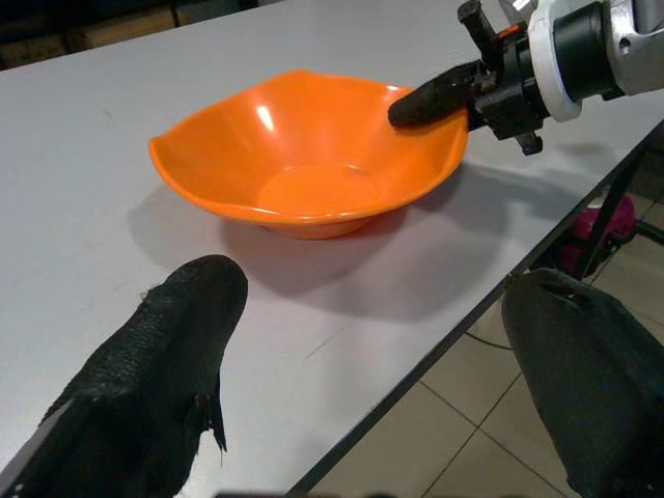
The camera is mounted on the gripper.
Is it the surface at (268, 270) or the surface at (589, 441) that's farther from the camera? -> The surface at (268, 270) is the more distant one.
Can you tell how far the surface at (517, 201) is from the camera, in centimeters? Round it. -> About 29cm from the camera.
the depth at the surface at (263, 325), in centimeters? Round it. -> It's 23cm away.
